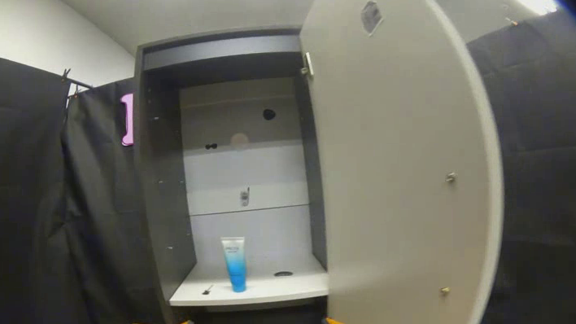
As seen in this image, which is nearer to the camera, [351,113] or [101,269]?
[351,113]

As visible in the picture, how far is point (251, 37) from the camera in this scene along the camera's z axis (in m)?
0.55

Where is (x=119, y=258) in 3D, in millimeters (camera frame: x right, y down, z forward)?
(-680, 416, 847)

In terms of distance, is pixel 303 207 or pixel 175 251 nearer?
pixel 175 251

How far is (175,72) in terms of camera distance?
586 millimetres

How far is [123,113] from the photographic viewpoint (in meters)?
1.08

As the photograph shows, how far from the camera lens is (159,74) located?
558mm

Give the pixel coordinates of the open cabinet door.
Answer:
(403, 177)

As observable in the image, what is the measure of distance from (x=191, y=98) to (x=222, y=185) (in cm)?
32.5

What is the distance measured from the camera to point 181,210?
0.62 metres

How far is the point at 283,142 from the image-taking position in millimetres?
767

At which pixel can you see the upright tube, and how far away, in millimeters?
[234, 263], 485 millimeters

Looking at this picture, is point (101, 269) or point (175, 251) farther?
point (101, 269)

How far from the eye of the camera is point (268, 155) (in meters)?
0.75

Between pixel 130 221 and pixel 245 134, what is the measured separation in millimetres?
639

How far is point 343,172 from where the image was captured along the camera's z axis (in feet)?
1.33

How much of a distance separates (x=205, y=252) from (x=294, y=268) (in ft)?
0.87

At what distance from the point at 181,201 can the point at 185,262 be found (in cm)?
18.0

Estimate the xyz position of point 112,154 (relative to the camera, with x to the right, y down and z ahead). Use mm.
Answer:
(-761, -76, 998)
